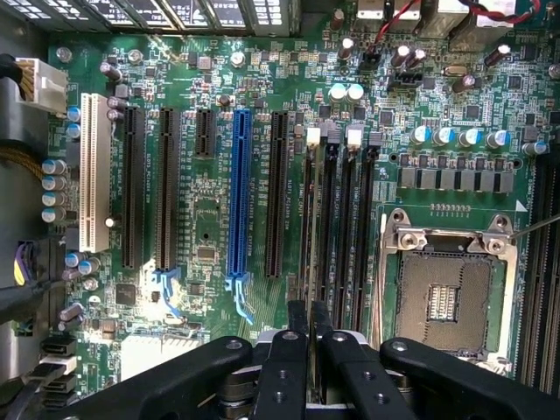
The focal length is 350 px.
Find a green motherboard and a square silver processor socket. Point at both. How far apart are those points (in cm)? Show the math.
Green motherboard: at (206, 220), depth ≈ 19.5 cm
Square silver processor socket: at (446, 298), depth ≈ 19.0 cm
Offset across the image ≈ 14.1 cm
Depth offset = 19.5 − 19.0 = 0.5 cm
Total distance = √(offset across the image² + depth offset²) = √(14.1² + 0.5²) = 14.1 cm
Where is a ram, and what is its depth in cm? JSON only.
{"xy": [308, 227], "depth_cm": 19.1}
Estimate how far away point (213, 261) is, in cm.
19.7
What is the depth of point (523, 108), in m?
0.18
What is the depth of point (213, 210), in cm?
19.5
